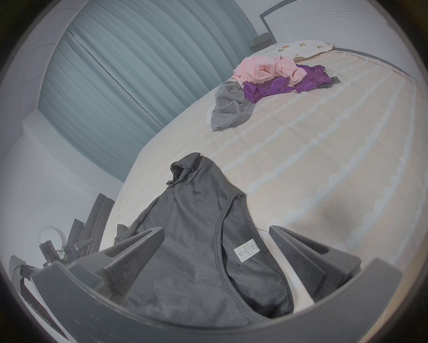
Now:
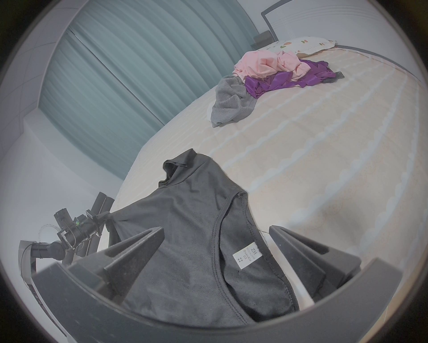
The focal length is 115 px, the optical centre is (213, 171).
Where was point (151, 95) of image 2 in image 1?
[151, 97]
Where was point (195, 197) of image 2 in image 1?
[197, 199]
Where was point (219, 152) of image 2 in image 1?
[220, 156]
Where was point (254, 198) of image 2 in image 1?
[252, 200]
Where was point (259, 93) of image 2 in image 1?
[257, 98]
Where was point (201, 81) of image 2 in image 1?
[200, 83]
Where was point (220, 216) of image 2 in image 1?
[221, 216]
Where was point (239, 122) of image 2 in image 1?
[238, 126]
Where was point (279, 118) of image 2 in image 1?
[275, 124]
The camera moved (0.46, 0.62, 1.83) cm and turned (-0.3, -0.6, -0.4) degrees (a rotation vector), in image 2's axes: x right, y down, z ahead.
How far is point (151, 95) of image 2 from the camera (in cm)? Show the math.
Same point in image 1: (151, 97)
Lens distortion: too large to triangulate
Depth ~ 117.9 cm
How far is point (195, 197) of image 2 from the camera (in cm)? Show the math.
Same point in image 1: (197, 199)
Lens distortion: small
Without the rotation = (197, 199) rotated by (0.3, 0.6, 0.4) degrees = (198, 198)
Shift in x = 198 - 195 = 3 px, too small to triangulate
Depth ~ 23.4 cm
